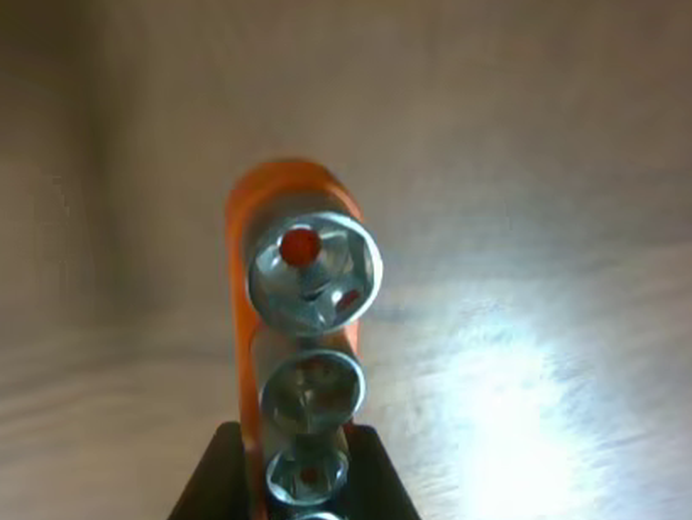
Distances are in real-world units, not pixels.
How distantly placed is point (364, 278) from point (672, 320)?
183 mm

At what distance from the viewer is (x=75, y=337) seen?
17.3 cm

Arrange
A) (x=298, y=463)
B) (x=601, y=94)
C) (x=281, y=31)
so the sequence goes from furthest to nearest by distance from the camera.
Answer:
(x=601, y=94) → (x=281, y=31) → (x=298, y=463)

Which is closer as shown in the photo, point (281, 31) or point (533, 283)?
point (281, 31)

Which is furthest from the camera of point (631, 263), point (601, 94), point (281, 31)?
point (631, 263)

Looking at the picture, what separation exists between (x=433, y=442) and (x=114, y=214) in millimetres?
140

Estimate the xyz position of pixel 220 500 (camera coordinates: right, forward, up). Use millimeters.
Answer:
(-15, 64, -28)

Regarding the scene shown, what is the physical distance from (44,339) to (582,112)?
18.8 centimetres

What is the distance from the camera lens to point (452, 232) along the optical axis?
185 millimetres

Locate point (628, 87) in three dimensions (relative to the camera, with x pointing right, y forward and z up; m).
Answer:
(0.088, 0.180, 0.054)

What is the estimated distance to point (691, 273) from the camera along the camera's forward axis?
0.673 feet

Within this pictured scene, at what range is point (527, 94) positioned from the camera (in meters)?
0.174

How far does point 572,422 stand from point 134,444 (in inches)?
6.40

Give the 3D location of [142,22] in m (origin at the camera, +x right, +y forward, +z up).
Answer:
(-0.057, 0.148, 0.067)

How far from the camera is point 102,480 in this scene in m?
0.191

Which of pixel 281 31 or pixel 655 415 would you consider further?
pixel 655 415

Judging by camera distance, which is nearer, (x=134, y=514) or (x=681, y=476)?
(x=134, y=514)

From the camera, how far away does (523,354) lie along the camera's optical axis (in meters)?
0.204

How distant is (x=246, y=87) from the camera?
15.9 cm

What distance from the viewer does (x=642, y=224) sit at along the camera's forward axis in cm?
19.6

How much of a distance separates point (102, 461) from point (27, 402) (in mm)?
34

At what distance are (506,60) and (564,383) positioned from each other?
0.118m

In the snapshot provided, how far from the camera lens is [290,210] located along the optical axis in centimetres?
6.8
